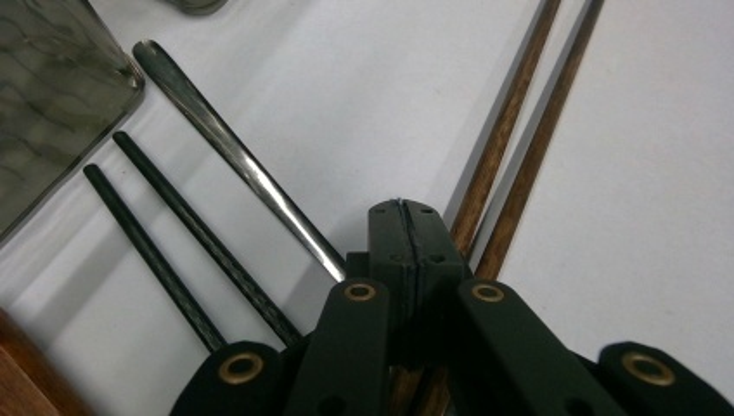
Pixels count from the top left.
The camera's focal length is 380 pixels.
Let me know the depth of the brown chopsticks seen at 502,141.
5 inches

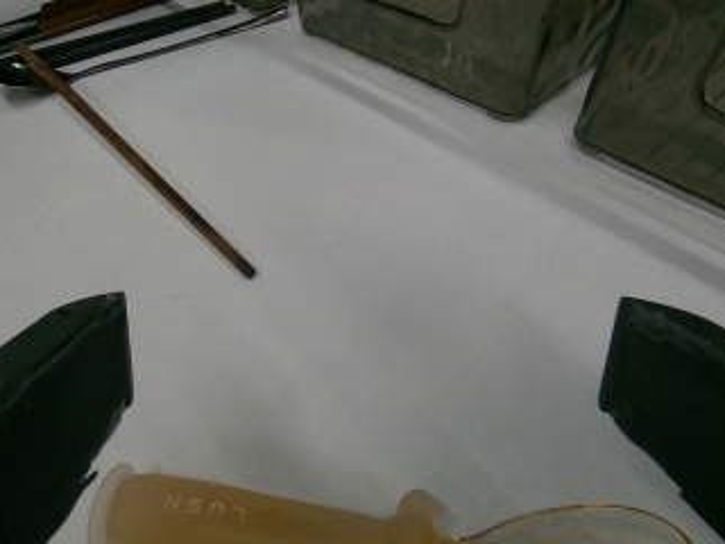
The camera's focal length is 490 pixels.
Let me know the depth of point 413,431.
5 inches

